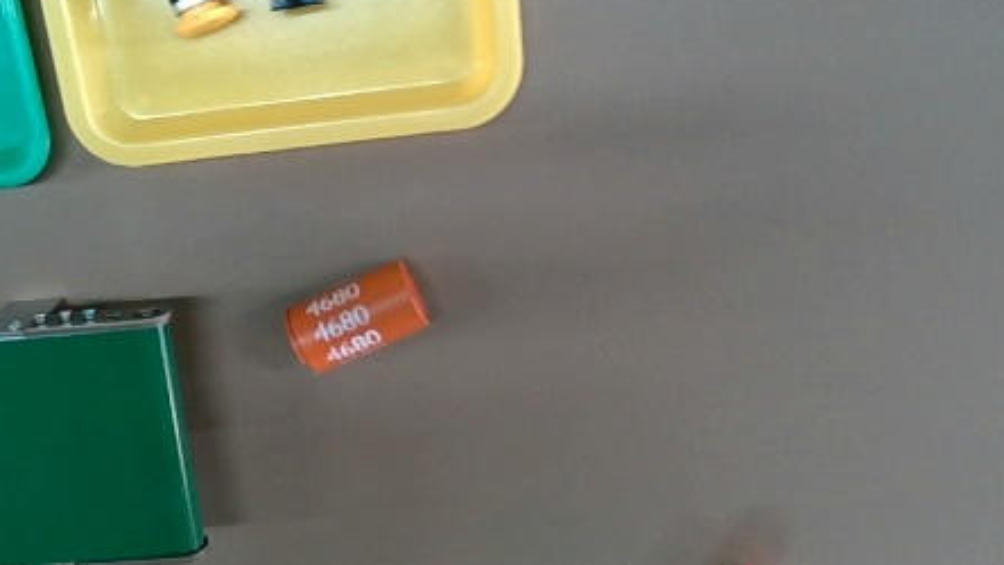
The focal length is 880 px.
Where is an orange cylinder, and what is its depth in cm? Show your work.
Pixel: (369, 313)
Edge pixels: (292, 346), (416, 292)
Span in pixels = sqrt((416 - 292)**2 + (346 - 292)**2) = 135 px
Real span ~ 8.3 cm
Depth = focal length * real span / span in pixels = 880 * 8.3 / 135 = 54.1 cm
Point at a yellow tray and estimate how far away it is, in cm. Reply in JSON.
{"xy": [410, 48], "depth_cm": 51.9}
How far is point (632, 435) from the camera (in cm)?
58.6
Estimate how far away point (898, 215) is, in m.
0.541
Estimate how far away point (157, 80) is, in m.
0.526
